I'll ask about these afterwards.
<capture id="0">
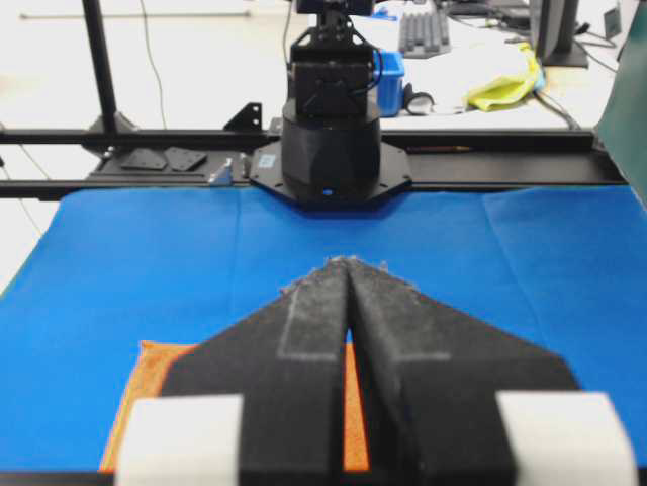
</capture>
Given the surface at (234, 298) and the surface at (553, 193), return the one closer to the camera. Of the surface at (553, 193) and the surface at (234, 298), the one nearer the lens is the surface at (234, 298).
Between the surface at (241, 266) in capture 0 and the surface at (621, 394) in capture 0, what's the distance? Measured point to point, the surface at (241, 266) in capture 0 and the surface at (621, 394) in capture 0 are 373 millimeters apart.
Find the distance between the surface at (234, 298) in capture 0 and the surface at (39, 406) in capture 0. The direct distance between the surface at (234, 298) in capture 0 and the surface at (39, 406) in capture 0 works out to 199 millimeters.
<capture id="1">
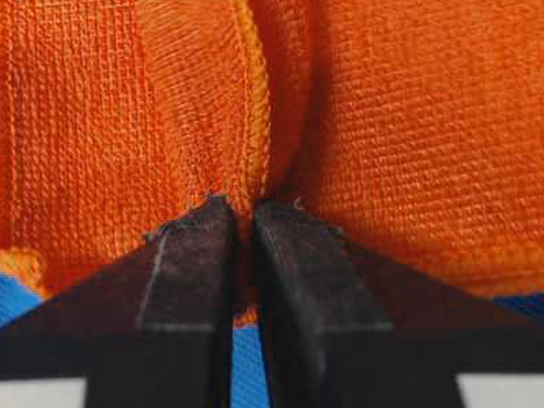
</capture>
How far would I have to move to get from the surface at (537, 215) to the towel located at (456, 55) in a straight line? The straight-line distance between the surface at (537, 215) and the towel located at (456, 55) is 35 millimeters.
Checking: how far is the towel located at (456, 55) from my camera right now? From the lens, the towel located at (456, 55) is about 176 millimeters away.
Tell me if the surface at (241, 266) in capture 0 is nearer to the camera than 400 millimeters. No
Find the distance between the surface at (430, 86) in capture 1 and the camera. From the lens, the surface at (430, 86) in capture 1 is about 176 millimeters away.
